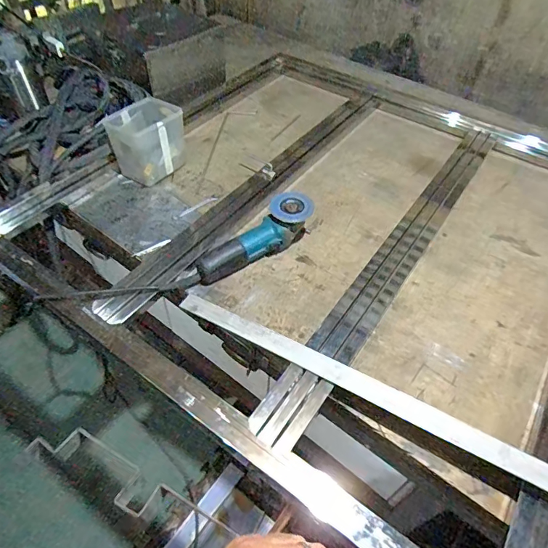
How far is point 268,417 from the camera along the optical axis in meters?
0.679

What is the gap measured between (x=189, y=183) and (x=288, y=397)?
66.1 cm

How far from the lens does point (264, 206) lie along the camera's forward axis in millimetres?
1037

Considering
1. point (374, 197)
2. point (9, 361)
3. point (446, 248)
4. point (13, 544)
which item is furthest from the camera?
point (9, 361)

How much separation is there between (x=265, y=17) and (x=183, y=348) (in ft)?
6.908

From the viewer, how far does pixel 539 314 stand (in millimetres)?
850

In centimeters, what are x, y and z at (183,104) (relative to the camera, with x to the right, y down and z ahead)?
(-28.1, -53.1, 129.3)

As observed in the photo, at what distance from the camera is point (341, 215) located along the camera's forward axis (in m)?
1.040

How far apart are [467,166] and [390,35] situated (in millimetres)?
1204

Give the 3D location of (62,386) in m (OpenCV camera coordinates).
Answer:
(-0.781, 0.415, 1.543)

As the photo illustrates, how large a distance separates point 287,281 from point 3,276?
4.198 ft

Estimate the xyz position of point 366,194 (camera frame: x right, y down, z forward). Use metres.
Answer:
(0.248, -0.211, 1.101)

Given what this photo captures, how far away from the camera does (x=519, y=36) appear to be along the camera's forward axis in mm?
1702

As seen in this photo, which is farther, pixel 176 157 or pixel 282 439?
pixel 176 157

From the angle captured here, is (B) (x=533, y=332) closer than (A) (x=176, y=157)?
Yes

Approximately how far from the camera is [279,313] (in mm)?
849

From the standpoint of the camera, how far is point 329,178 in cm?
113.4

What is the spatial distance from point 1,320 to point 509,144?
1.905m

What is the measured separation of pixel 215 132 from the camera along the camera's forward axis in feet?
4.117

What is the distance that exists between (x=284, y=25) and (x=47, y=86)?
147.6 centimetres

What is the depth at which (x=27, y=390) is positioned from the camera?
1.552 m

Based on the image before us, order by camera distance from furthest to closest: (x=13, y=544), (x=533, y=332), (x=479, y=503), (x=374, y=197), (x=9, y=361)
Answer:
(x=9, y=361) > (x=13, y=544) > (x=374, y=197) > (x=533, y=332) > (x=479, y=503)

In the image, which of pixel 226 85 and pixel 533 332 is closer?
pixel 533 332
